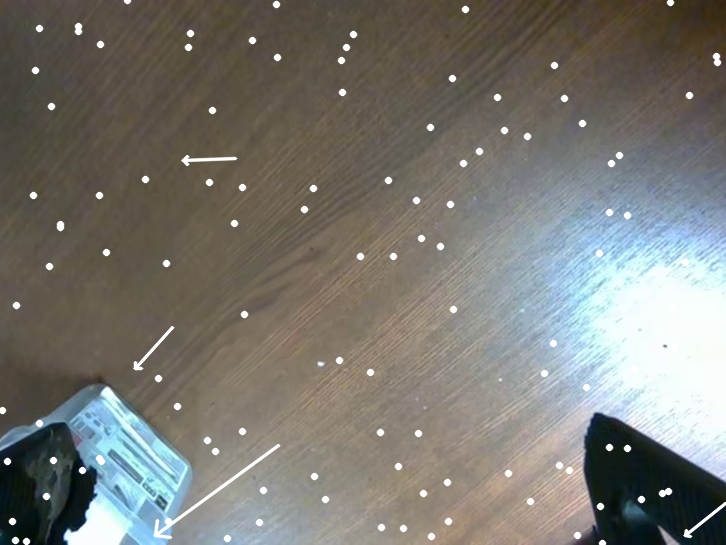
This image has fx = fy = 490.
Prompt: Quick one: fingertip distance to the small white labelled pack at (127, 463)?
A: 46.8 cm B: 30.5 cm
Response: B: 30.5 cm

